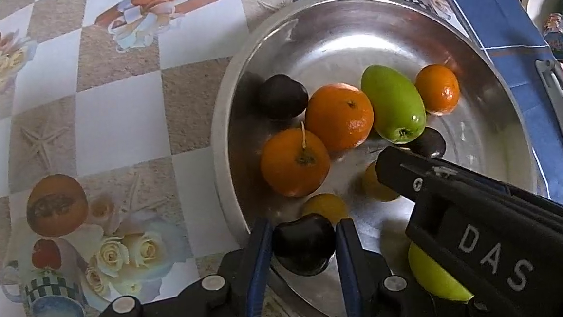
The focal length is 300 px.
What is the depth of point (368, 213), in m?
0.179
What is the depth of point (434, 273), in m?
0.146
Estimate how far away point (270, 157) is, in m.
0.153
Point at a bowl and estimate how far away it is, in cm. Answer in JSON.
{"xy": [320, 40], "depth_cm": 20.1}
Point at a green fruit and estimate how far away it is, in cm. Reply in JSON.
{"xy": [399, 110], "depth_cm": 16.8}
